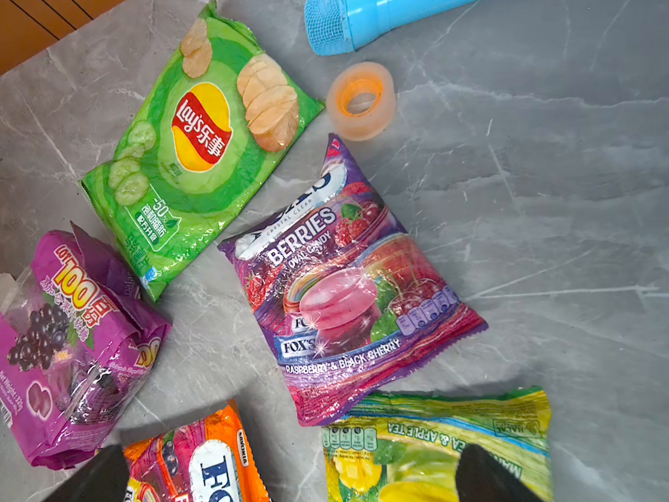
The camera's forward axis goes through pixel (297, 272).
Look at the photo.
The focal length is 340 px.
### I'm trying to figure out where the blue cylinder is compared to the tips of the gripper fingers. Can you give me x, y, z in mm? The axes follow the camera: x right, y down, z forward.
(47, -227, 152)

